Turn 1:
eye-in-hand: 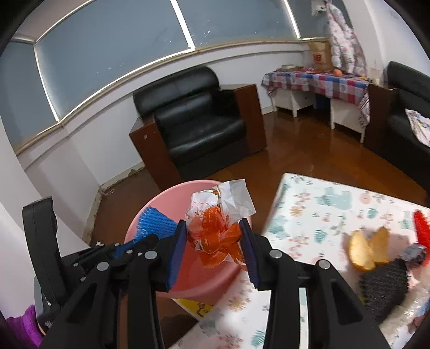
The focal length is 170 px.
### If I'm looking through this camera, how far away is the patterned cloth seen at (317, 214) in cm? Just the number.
22.2

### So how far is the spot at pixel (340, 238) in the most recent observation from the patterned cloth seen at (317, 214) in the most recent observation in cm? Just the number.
5.7

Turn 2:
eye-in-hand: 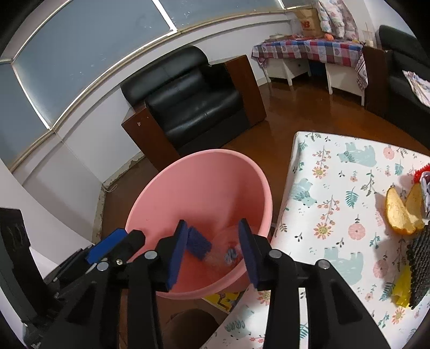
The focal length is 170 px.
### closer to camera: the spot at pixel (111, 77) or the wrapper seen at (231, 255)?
wrapper seen at (231, 255)

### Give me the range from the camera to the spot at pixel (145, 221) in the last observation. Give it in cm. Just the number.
26.7

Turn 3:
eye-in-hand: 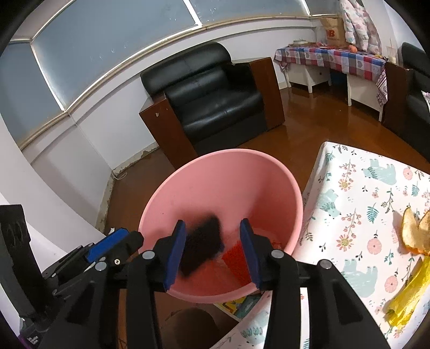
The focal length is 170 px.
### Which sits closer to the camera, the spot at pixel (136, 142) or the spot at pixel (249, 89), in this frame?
spot at pixel (249, 89)

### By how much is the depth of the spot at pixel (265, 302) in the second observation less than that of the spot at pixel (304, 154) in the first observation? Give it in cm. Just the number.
97.8

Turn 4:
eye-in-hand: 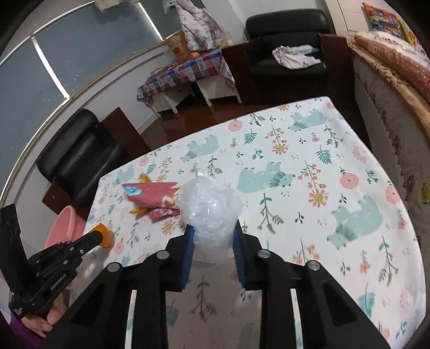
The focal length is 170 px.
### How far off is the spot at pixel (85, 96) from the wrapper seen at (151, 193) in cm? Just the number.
188.1

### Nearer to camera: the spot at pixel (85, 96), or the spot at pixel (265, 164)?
spot at pixel (265, 164)

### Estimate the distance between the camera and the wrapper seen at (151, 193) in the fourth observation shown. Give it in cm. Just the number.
18.5

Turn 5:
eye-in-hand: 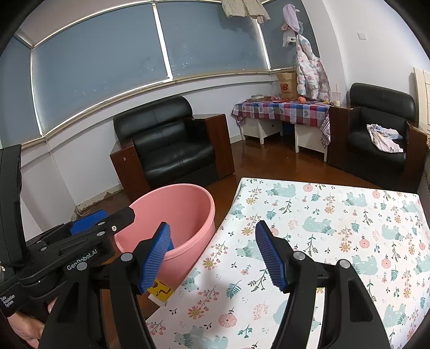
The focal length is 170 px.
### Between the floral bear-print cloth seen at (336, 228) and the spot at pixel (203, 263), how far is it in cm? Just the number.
23.9

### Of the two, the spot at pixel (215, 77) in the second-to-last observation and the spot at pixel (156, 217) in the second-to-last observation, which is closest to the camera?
spot at pixel (156, 217) in the second-to-last observation

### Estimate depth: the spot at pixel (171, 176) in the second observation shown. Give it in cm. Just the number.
29.1

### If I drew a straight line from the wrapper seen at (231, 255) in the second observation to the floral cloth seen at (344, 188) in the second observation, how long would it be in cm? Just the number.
23.1

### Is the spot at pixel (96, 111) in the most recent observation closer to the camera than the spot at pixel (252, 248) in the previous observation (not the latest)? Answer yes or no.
no

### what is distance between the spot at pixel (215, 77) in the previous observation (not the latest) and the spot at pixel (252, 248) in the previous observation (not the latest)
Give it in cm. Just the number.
150.3

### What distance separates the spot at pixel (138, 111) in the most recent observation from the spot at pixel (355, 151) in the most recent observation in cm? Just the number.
193.9

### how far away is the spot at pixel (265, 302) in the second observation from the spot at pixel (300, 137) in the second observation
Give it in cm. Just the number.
23.5

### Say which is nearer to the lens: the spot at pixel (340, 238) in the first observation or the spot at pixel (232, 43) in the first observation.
spot at pixel (340, 238) in the first observation

